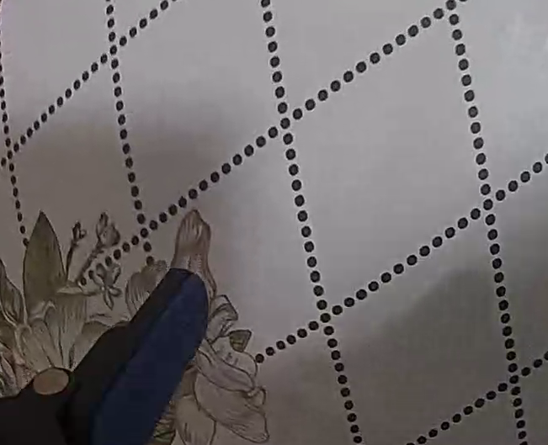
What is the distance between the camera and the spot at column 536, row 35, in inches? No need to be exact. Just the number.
8
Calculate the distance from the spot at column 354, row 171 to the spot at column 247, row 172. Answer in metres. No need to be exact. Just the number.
0.05
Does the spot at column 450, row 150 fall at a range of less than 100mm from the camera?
no
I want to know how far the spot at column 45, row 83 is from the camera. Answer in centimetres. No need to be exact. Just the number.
28
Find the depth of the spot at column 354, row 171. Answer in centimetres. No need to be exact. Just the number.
25
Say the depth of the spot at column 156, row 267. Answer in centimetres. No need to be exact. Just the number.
28
